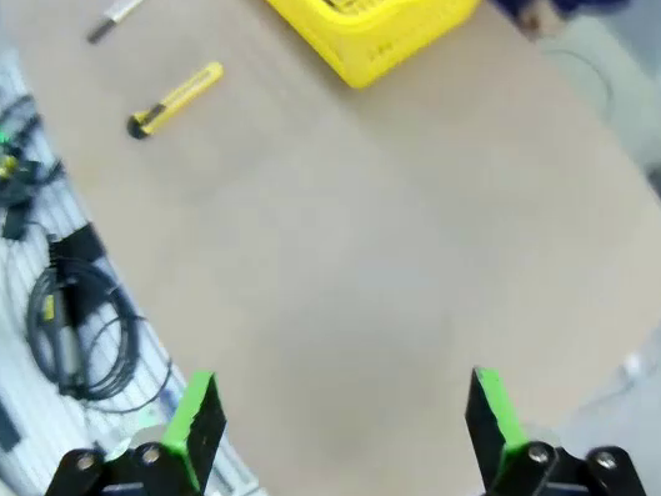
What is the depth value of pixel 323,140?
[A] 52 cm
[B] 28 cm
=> [A]
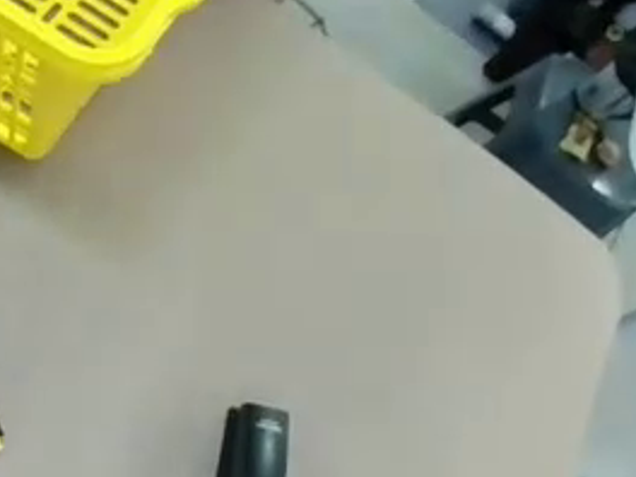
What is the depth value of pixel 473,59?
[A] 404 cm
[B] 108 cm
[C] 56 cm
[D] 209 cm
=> [D]
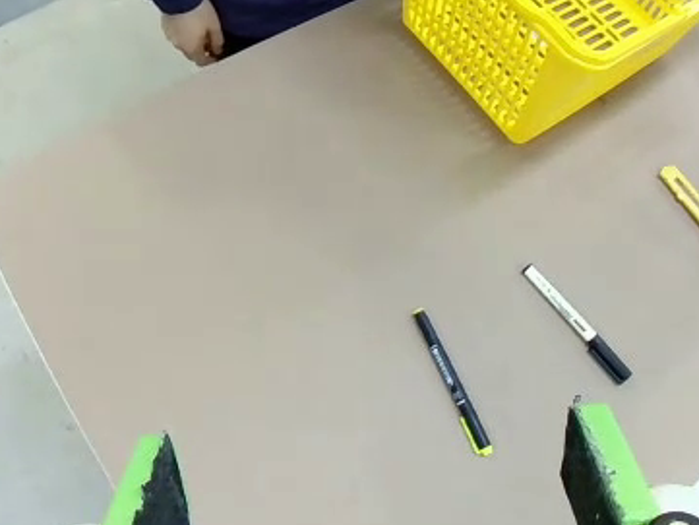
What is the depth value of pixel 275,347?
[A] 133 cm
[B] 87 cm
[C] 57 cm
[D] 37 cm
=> [C]
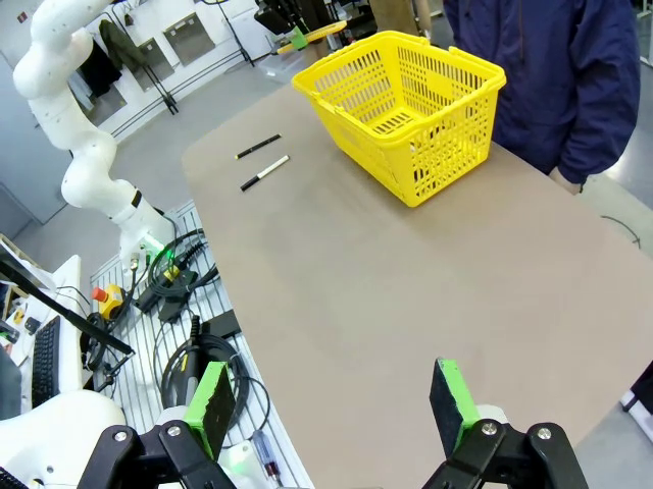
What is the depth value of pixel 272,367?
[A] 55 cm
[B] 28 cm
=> [A]
